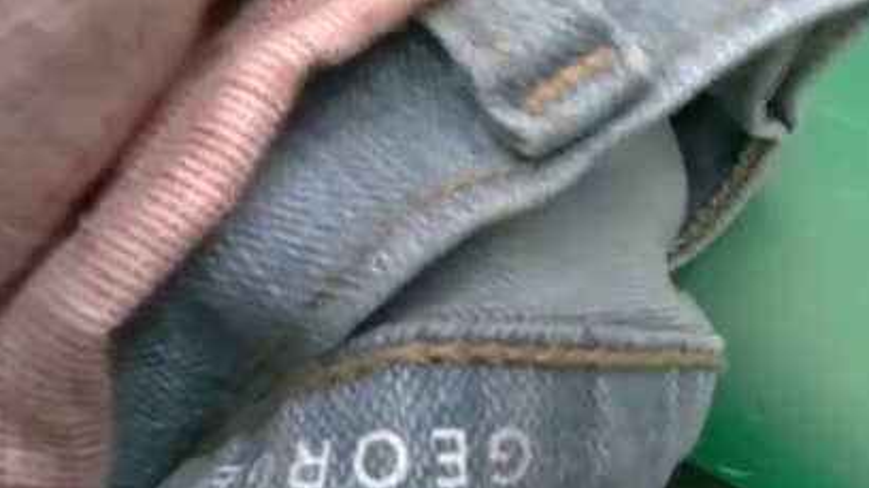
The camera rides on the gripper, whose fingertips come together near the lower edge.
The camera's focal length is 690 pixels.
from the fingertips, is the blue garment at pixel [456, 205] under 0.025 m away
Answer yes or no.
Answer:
No
